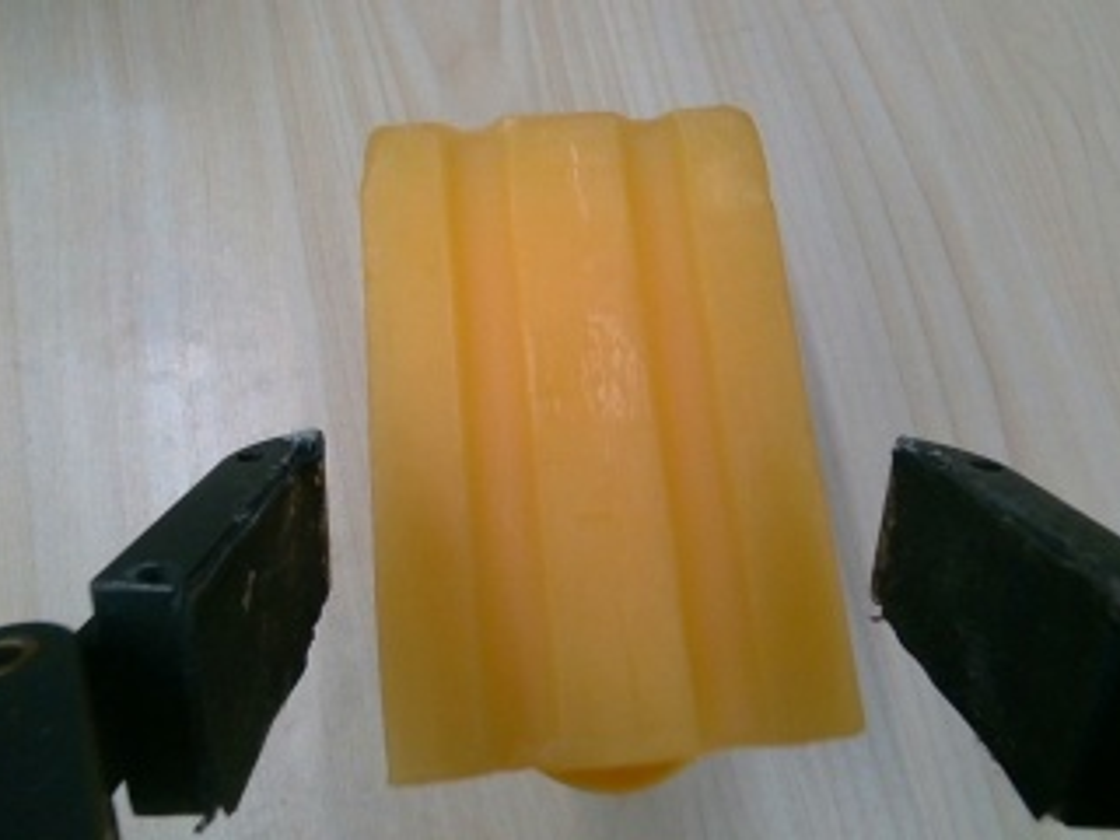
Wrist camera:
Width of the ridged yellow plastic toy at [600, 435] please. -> 7.0 centimetres
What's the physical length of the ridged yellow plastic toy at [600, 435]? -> 12.0 centimetres
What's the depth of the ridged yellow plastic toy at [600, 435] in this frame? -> 11.9 centimetres
